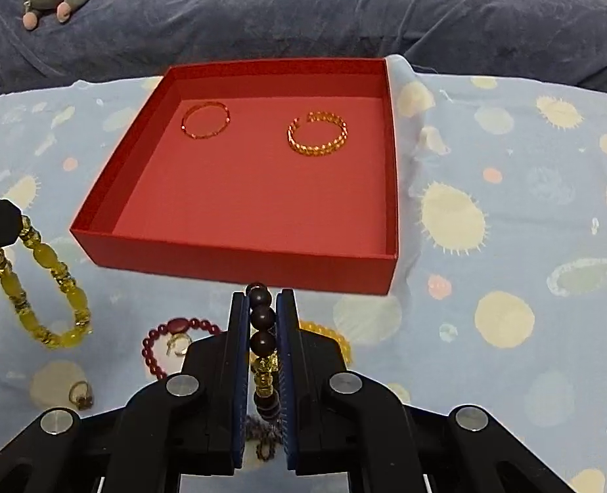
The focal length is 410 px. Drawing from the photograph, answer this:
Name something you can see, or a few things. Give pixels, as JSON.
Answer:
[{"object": "yellow bracelet", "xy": [45, 290]}]

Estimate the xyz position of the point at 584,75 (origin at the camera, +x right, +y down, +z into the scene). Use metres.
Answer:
(0.679, -0.377, 0.731)

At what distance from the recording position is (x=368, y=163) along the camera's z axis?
362 millimetres

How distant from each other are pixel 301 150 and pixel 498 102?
0.788 feet

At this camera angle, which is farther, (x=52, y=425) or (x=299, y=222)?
(x=299, y=222)

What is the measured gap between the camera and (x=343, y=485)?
214 mm

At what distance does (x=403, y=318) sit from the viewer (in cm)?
27.3

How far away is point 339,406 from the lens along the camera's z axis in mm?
78

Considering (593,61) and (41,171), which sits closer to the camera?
(41,171)

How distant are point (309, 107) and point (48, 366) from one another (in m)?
0.354

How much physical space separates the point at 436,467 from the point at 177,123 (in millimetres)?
429

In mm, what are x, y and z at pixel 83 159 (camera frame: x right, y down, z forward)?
(-247, -95, 404)

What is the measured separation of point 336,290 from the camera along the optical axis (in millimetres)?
286

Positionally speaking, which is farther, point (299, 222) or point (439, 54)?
point (439, 54)

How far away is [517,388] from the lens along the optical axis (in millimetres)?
236

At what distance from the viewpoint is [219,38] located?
0.834m

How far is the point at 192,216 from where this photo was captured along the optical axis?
342 mm

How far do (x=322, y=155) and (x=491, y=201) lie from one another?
0.161m
